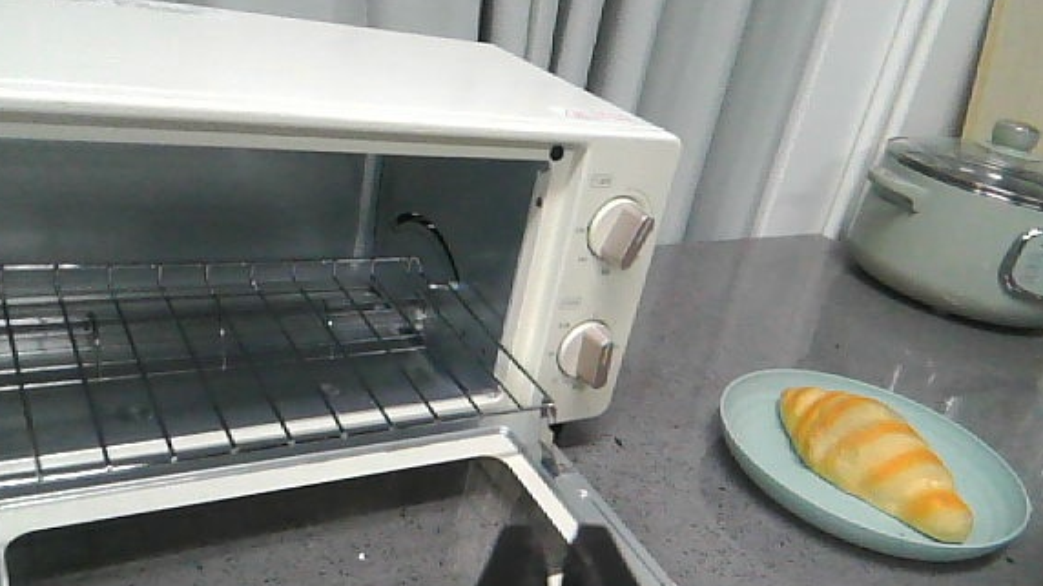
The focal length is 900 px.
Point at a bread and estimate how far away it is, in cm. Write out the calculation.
Location: (846, 437)
Opposite edges: (779, 401), (966, 502)
Size in the image = √((966 - 779)² + (502 - 401)²) = 213 px
Actual size ≈ 13.4 cm
Depth = focal length × actual size / size in the image = 900 × 13.4 / 213 = 56.6 cm
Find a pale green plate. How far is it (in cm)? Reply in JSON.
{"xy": [989, 482], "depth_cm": 61.4}
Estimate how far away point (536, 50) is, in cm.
77.4
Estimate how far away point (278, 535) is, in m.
0.430
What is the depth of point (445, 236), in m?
0.553
